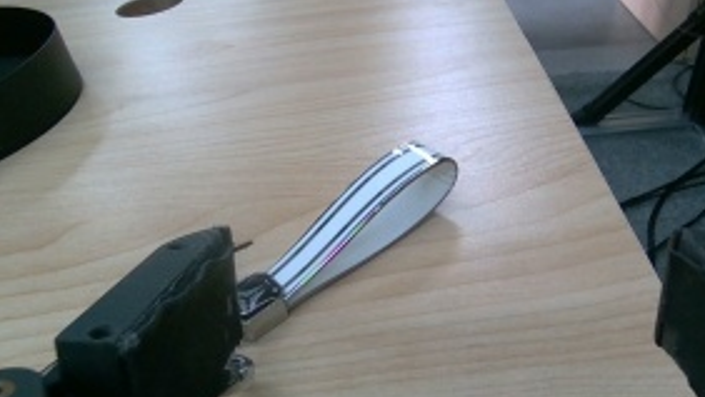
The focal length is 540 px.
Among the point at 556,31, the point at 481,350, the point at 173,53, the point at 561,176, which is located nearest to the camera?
the point at 481,350

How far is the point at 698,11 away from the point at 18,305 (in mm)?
1344

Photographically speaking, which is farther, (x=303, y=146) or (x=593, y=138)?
(x=593, y=138)

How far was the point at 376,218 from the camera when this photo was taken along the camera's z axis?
0.18 metres

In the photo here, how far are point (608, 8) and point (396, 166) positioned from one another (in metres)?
2.09

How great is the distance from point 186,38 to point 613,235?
0.29 m

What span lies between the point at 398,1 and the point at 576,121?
1.15 metres

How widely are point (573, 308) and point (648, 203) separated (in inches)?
44.42

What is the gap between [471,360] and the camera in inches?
5.60

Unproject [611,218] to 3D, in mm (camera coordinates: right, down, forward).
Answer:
(87, 7, 175)

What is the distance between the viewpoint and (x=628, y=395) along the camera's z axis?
0.413 ft

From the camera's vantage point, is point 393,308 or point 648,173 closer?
point 393,308

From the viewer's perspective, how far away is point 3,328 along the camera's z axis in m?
0.18

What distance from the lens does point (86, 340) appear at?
0.07 meters

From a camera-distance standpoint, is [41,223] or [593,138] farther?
[593,138]

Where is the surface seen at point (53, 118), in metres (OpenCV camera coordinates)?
(-0.148, -0.039, 0.287)

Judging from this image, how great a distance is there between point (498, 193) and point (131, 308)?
147 millimetres

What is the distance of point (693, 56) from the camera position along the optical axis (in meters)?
1.40

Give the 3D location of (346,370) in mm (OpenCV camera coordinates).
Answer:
(-1, 47, 147)

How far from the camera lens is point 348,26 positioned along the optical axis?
0.34 metres

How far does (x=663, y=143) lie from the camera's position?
4.146ft

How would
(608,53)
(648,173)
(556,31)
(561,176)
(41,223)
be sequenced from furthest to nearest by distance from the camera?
(556,31) > (608,53) > (648,173) > (41,223) > (561,176)

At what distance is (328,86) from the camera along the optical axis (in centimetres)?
28.0
